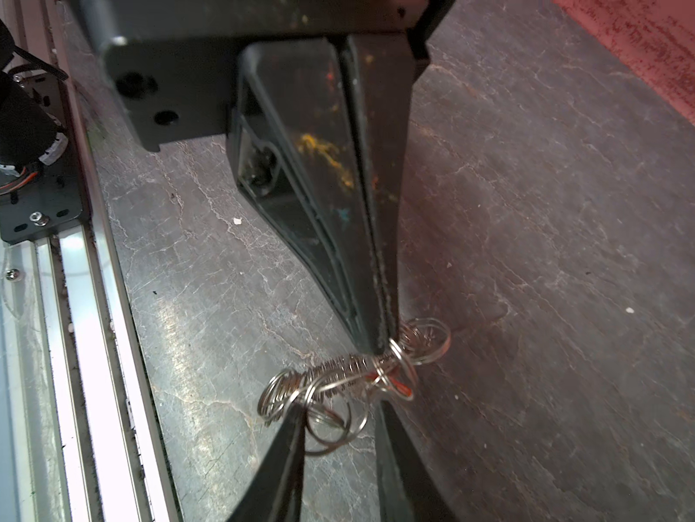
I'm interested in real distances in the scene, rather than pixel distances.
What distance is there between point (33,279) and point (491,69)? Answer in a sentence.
A straight line from point (33,279) to point (491,69) would be 57.1 centimeters long.
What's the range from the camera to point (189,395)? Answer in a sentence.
The distance between the lens and point (189,395) is 23.5 centimeters.
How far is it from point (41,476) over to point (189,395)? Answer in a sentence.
The actual distance between point (41,476) and point (189,395) is close to 10.6 centimeters.
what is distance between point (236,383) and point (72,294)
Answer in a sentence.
In the real scene, point (236,383) and point (72,294) are separated by 16.7 centimeters, point to point.
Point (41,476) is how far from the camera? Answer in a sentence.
From where the picture was taken, point (41,476) is about 20.6 centimeters away.
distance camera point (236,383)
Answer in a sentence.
Relative to the camera, point (236,383) sits at a depth of 24.1 centimeters.
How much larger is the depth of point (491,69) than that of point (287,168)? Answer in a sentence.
From the viewpoint, point (491,69) is farther than point (287,168) by approximately 33.5 centimeters.
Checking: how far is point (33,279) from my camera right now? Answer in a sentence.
The range from the camera to point (33,279) is 25.0 centimeters.
